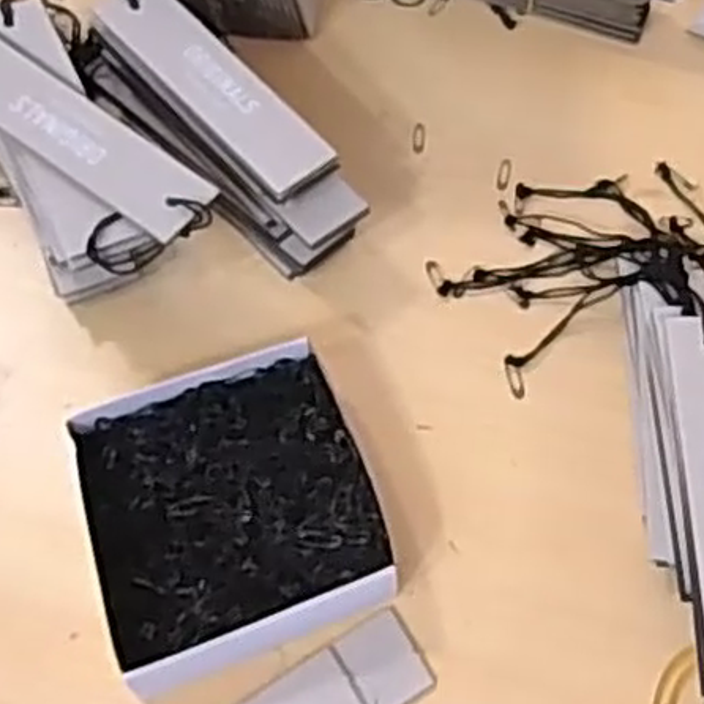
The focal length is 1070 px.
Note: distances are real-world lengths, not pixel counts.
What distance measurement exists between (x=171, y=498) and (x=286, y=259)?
0.378 feet

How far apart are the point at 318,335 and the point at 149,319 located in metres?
0.074

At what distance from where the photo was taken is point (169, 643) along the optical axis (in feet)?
1.275

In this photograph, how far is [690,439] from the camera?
37.4cm

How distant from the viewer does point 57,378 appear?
1.532 feet

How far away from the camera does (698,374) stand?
1.256 ft

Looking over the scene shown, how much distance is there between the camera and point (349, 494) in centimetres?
40.8

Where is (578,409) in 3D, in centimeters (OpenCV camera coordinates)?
(9.5, 2.4, 44.0)

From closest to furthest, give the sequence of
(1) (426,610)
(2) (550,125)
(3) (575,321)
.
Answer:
1. (1) (426,610)
2. (3) (575,321)
3. (2) (550,125)

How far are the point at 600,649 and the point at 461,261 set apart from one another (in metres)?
0.178

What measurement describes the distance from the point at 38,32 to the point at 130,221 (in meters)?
0.101

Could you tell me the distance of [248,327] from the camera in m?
0.477

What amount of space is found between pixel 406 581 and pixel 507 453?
0.065 m

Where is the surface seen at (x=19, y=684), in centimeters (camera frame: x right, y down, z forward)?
(-11.1, 11.2, 40.5)

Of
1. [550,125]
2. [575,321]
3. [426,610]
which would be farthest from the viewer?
[550,125]

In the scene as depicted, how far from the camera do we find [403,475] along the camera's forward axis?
0.431 meters

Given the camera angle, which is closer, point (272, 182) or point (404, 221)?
point (272, 182)

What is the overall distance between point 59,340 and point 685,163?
29.8 cm

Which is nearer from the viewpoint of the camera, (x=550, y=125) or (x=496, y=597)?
(x=496, y=597)

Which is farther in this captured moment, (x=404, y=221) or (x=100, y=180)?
(x=404, y=221)

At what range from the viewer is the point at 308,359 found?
0.439 metres

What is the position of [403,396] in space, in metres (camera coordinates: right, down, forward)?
(0.023, 0.018, 0.448)

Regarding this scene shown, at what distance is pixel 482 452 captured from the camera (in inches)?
17.11
